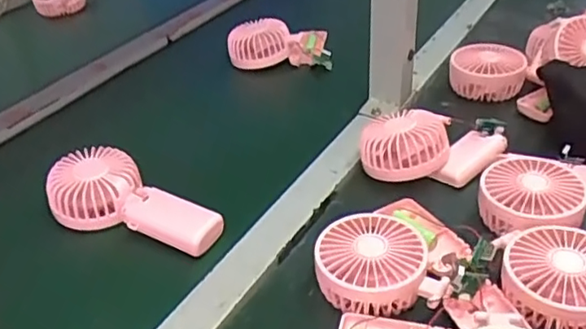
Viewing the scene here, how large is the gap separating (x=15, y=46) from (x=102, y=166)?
56.4cm

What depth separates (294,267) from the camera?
1.716 feet

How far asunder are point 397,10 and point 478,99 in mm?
173

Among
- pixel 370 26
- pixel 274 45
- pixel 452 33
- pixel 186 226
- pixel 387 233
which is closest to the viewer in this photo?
pixel 387 233

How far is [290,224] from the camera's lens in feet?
1.858

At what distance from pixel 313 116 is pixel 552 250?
0.427 meters

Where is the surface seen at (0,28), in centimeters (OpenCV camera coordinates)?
(-50.9, -23.6, 105.9)

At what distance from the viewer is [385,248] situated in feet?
1.558

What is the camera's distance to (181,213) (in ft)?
1.821

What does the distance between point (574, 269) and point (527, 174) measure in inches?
4.47

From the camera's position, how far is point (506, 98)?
746 mm

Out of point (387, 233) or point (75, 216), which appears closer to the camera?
point (387, 233)

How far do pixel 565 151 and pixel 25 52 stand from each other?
84.8cm

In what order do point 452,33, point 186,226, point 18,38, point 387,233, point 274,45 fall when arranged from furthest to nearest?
point 18,38 → point 452,33 → point 274,45 → point 186,226 → point 387,233

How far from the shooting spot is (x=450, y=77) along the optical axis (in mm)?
736

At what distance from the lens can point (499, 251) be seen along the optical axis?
0.501m

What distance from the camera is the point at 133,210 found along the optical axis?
0.558 m

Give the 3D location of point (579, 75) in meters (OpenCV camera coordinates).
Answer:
(0.291, -0.091, 0.619)

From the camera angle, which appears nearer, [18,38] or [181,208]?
[181,208]

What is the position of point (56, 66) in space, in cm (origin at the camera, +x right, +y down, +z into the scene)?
(-39.7, -16.5, 102.1)

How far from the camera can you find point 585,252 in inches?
18.05

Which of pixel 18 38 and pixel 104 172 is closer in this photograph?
pixel 104 172

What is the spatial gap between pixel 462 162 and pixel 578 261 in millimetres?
180
